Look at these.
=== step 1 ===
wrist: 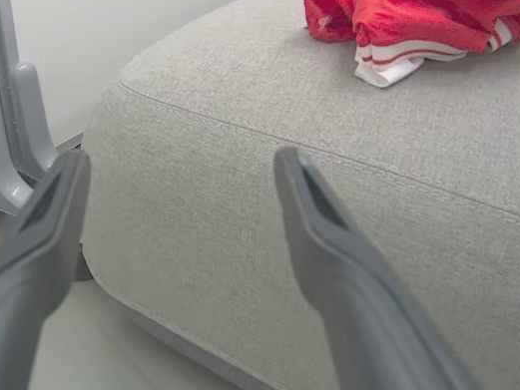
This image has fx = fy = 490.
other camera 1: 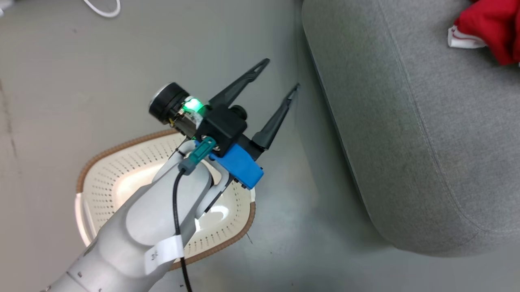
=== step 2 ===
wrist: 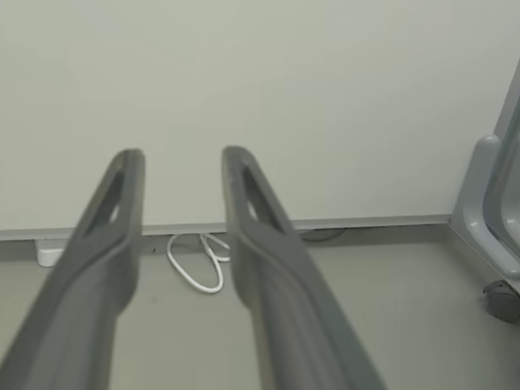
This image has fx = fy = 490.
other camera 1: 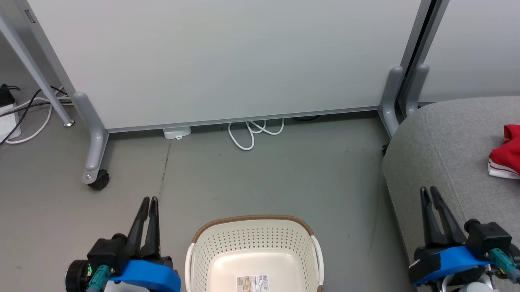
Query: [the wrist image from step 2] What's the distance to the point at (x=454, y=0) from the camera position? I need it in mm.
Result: Its depth is about 713 millimeters.
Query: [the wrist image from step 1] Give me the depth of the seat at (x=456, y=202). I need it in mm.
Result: The camera is 310 millimeters from the seat at (x=456, y=202).
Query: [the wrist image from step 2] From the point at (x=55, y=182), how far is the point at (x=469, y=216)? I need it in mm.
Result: About 726 millimeters, straight-line.
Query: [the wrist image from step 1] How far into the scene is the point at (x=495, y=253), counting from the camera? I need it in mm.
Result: Depth: 303 millimeters.
